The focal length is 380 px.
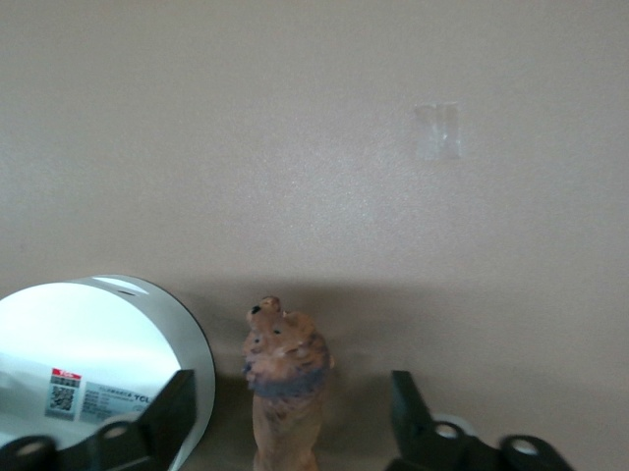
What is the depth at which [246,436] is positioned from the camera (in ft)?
0.665

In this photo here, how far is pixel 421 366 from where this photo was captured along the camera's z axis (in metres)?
0.198

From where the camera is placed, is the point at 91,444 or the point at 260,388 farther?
the point at 260,388

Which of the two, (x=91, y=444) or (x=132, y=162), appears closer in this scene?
(x=91, y=444)

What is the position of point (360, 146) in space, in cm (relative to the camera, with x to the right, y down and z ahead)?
(2.2, -4.9, 19.9)

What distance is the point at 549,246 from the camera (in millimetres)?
194

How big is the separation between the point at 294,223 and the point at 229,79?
0.277 ft

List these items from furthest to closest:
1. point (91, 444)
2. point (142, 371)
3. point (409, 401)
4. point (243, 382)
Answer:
point (243, 382)
point (142, 371)
point (409, 401)
point (91, 444)

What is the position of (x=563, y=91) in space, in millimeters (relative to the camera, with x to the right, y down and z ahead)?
(126, -76, 194)

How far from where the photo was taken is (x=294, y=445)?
14.9 centimetres

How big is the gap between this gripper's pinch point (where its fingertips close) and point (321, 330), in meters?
0.041

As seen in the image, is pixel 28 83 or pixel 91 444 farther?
pixel 28 83

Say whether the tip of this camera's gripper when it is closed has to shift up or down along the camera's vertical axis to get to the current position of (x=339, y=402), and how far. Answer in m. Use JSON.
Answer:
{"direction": "down", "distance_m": 0.024}

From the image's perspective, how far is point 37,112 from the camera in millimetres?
209

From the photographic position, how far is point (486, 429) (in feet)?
0.643

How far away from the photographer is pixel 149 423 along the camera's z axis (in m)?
0.116

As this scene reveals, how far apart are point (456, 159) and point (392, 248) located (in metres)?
0.057

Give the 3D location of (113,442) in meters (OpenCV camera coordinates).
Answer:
(-0.056, 0.055, 0.103)

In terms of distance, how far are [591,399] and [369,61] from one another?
0.686 feet

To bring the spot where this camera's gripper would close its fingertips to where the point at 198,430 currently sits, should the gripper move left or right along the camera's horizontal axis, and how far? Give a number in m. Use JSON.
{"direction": "left", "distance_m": 0.049}

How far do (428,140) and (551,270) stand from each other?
0.092m

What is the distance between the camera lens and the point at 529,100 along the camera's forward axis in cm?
19.5

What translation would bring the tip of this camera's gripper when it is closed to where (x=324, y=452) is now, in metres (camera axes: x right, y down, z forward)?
(0.014, 0.051, 0.036)

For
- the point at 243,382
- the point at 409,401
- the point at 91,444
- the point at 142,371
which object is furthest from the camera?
the point at 243,382

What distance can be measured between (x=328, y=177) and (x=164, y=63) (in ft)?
0.357

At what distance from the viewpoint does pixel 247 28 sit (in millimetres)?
202

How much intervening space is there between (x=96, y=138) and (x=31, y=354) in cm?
11.4
